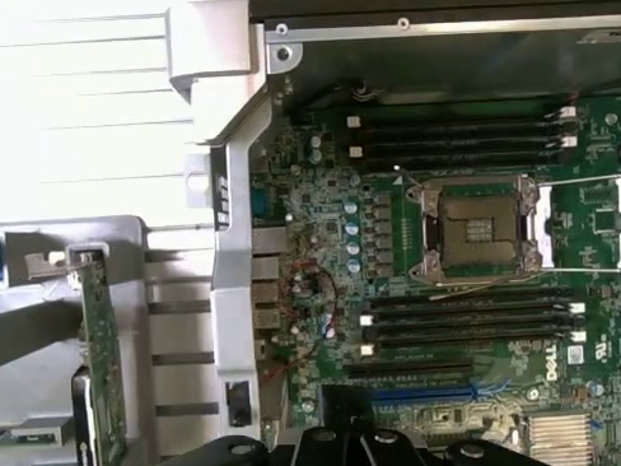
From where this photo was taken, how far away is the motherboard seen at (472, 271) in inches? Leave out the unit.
14.3
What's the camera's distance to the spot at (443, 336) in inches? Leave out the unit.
14.1
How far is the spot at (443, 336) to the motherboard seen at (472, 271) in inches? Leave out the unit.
2.0
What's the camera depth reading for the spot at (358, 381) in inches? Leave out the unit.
14.2
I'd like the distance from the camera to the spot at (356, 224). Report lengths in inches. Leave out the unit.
14.2
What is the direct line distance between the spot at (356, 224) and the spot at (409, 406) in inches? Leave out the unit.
5.5
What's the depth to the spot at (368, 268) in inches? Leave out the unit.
14.2
